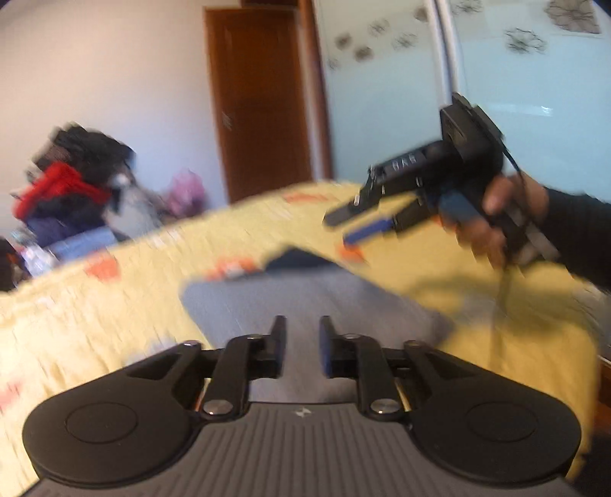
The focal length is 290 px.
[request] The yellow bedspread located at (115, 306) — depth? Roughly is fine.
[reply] 0.4 m
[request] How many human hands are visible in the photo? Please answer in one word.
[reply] One
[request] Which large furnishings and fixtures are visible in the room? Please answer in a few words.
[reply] A bed, a brown door and pale panels with floral designs
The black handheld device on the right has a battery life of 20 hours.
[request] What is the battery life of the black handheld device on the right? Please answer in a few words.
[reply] 20 hours
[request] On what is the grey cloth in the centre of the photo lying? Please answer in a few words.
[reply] On a yellow floral bedspread
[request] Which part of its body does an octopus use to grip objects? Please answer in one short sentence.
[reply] An octopus grips objects with the suckers on its arms.
